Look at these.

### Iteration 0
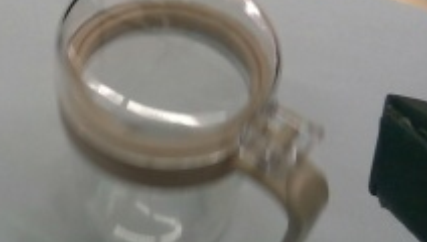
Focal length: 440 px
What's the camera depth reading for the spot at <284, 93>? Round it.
around 29 cm
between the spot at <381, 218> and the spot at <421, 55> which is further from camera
the spot at <421, 55>
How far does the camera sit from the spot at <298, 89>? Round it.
around 29 cm

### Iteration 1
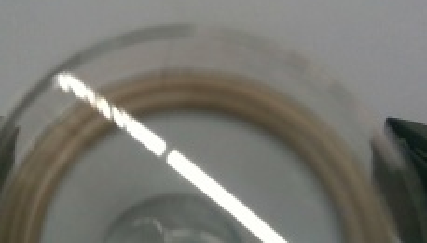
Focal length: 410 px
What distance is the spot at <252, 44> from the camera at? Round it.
around 21 cm
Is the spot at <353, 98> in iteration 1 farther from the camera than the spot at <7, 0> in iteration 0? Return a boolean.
false

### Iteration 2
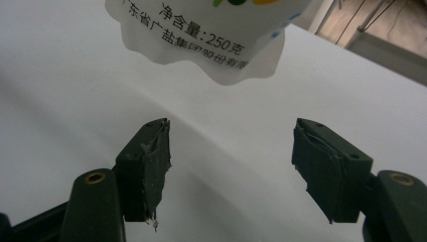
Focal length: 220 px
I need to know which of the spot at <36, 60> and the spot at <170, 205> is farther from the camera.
the spot at <36, 60>
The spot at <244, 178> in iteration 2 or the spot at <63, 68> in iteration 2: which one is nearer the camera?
the spot at <244, 178> in iteration 2
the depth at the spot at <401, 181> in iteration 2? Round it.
around 6 cm
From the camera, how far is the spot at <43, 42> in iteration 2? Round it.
around 21 cm
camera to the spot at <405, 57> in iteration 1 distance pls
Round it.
around 22 cm
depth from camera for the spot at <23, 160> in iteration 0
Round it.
around 23 cm
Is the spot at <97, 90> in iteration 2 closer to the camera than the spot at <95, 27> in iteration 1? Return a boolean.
true
